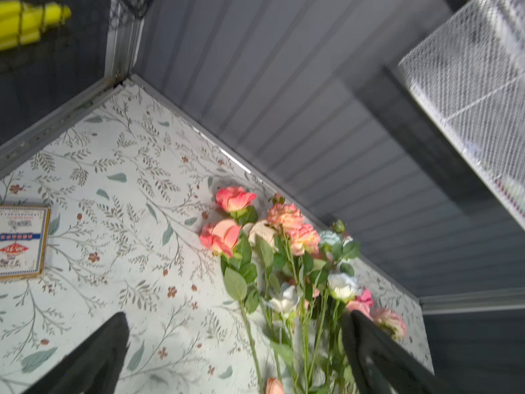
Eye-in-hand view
Input: If the robot shifts sideways to the camera's left, does it go away from or toward the small printed box located at (11, 252)?
Output: Toward
Input: The small printed box located at (11, 252) sits toward which compass direction, east or west, if this photo was taken with the camera level and looking north?
Output: West
